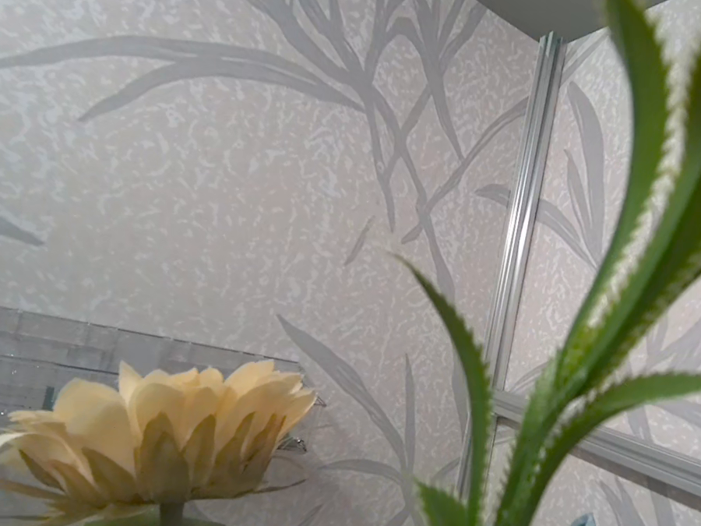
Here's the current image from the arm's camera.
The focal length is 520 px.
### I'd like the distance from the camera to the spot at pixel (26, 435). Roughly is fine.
About 18 centimeters.

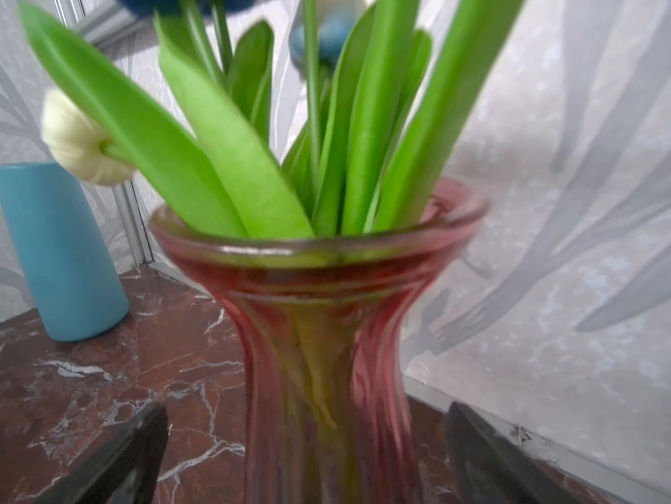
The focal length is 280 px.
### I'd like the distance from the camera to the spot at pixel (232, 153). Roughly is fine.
About 7 centimeters.

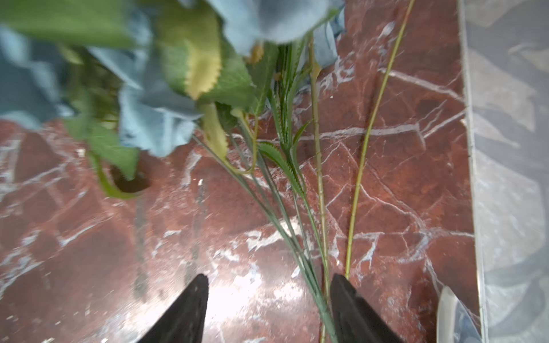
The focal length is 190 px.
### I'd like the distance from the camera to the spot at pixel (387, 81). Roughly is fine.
About 17 centimeters.

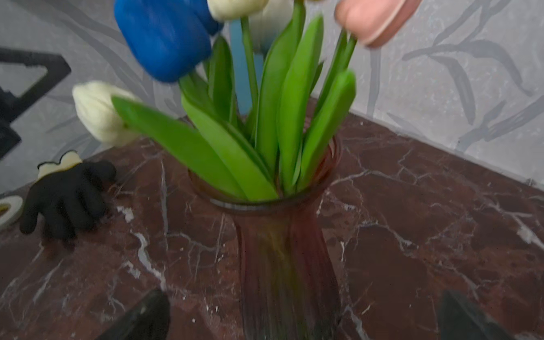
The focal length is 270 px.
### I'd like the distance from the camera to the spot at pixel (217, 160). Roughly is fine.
About 17 centimeters.

